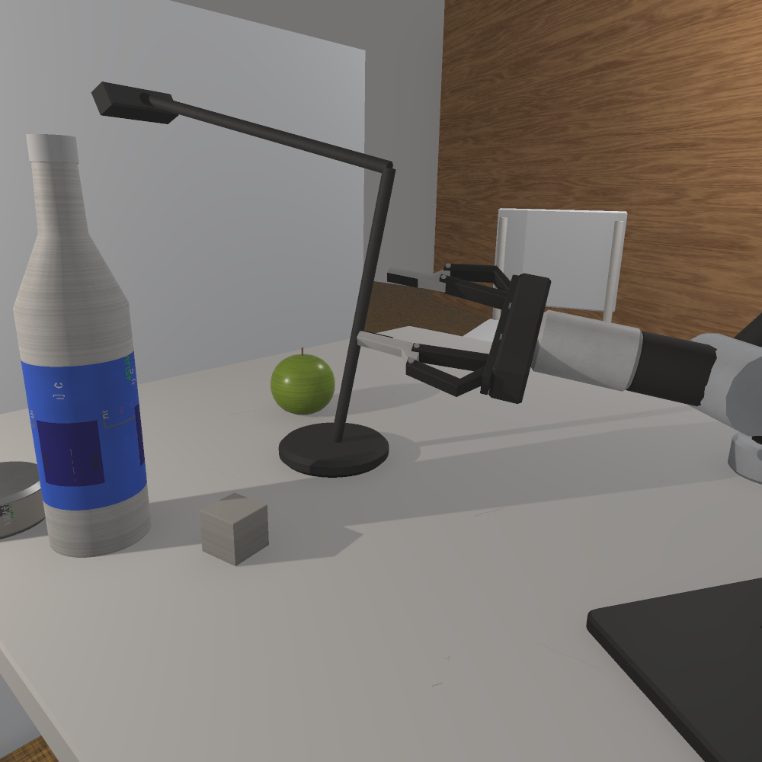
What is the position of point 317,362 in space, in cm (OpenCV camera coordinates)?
(-7.8, -2.3, 75.6)

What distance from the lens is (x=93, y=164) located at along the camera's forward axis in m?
0.920

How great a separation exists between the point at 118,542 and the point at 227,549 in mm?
89

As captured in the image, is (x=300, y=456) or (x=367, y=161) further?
(x=300, y=456)

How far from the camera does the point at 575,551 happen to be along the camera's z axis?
0.488m

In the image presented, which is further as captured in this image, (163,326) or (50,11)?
(163,326)

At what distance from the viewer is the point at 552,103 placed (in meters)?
3.782

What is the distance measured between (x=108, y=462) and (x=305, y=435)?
24.0 cm

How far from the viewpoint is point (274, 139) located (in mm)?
592

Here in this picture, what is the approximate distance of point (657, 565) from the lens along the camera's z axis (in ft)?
1.549

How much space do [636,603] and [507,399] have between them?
0.539 feet

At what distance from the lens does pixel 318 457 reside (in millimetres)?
609

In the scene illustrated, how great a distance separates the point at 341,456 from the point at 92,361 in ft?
0.847

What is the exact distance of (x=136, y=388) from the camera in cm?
47.4

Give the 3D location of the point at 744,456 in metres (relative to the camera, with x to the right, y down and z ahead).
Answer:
(0.363, 0.075, 0.617)

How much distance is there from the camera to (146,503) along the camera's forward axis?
0.500m

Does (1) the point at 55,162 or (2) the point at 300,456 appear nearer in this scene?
(1) the point at 55,162

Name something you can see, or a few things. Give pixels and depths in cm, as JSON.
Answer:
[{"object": "bottle", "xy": [78, 370], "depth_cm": 42.9}]
